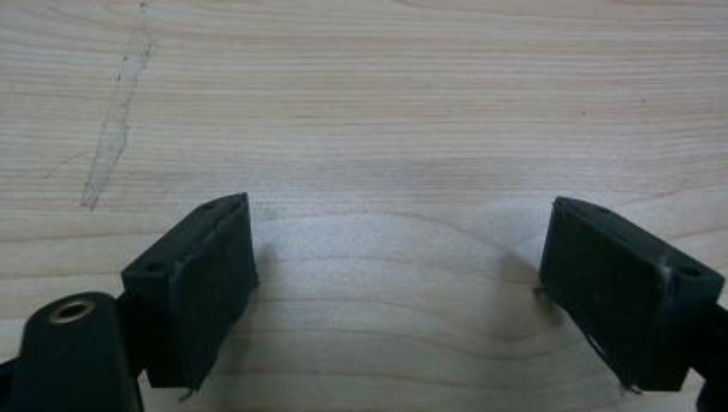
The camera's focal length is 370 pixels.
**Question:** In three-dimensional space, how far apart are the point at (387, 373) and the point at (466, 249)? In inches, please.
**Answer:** about 1.7 inches

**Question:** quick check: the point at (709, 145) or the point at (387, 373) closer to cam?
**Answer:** the point at (387, 373)

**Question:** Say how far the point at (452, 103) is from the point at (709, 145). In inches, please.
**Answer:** about 3.7 inches

